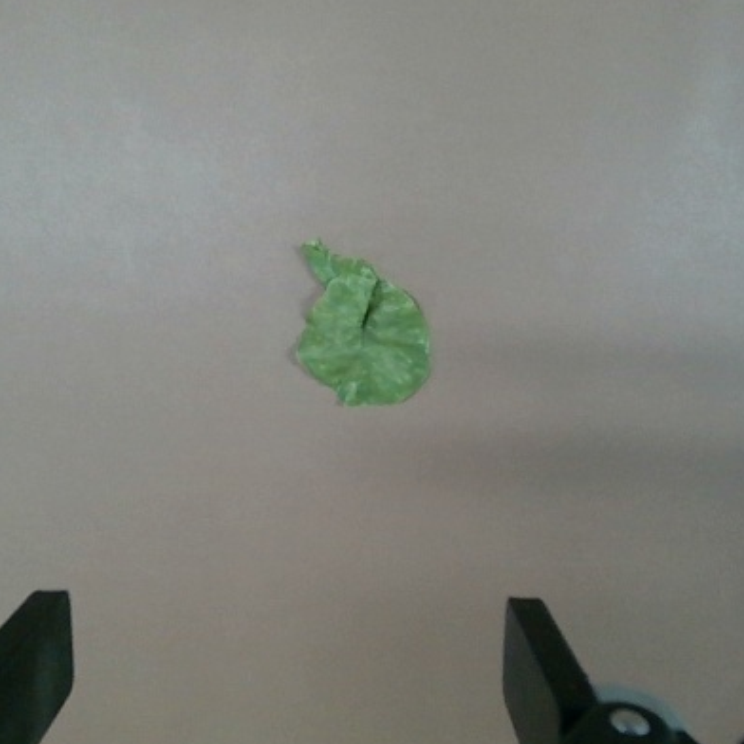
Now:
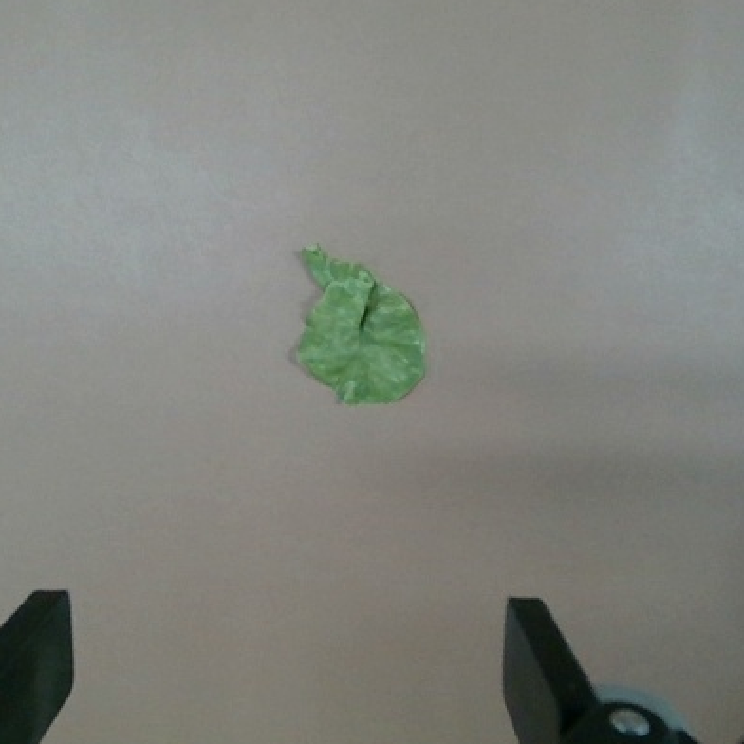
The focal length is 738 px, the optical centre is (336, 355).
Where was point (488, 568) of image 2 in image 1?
[494, 574]
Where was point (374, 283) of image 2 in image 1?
[378, 280]
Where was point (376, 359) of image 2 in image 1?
[379, 359]
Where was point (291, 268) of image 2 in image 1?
[291, 264]
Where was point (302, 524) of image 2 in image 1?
[302, 529]
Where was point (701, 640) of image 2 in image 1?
[712, 648]
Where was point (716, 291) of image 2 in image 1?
[733, 289]
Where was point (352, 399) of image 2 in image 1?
[353, 400]
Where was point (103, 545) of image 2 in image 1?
[96, 549]
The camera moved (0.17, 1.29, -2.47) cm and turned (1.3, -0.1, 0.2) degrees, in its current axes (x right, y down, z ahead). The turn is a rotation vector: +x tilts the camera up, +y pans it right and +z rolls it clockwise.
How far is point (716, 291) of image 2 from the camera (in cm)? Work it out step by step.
Match in image 1: (733, 289)
Lens distortion: small
Without the rotation = (733, 289) rotated by (-1.3, 0.1, -0.2) degrees = (734, 304)
Parallax in x = 734 − 716 = 18 px
Pixels from centre = 734 − 336 = 398 px
Depth = (focal length × move right − pixels from centre × move ahead) ÷ parallax = (738 × 0.17 − 398 × (-2.47)) ÷ 18 = (125.46 − (-983.06)) ÷ 18 = 1108.52 ÷ 18 = 61.6 cm
